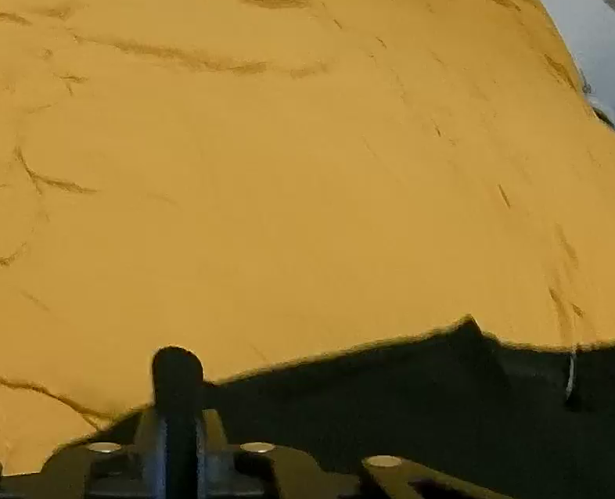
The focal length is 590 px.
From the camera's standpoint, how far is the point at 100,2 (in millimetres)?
455

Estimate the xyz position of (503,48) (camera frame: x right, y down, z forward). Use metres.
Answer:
(0.459, -0.450, 1.219)

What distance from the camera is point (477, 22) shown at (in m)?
1.273

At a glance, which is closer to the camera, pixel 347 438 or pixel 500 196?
pixel 347 438

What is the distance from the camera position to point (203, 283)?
236 mm

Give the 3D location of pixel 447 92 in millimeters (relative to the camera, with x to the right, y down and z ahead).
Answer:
(171, -184, 662)

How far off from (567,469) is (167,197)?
0.223 metres

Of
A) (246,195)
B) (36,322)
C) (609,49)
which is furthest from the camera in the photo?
(609,49)

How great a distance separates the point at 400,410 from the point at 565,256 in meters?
0.270

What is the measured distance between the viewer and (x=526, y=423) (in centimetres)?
24.1

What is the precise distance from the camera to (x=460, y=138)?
53.4 centimetres

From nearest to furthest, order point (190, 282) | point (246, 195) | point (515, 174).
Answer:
1. point (190, 282)
2. point (246, 195)
3. point (515, 174)

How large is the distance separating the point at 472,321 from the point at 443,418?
71mm

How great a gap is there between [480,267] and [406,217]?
0.180ft

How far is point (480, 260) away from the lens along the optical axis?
0.354 metres

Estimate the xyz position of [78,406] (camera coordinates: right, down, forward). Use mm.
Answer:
(-71, 50, 169)

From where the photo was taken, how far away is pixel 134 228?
244mm

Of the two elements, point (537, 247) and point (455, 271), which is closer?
point (455, 271)

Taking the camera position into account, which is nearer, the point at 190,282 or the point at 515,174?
the point at 190,282

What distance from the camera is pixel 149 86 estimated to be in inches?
13.86

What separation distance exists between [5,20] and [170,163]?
0.631ft

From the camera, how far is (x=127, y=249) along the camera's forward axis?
0.761 ft

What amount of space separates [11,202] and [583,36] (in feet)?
6.980
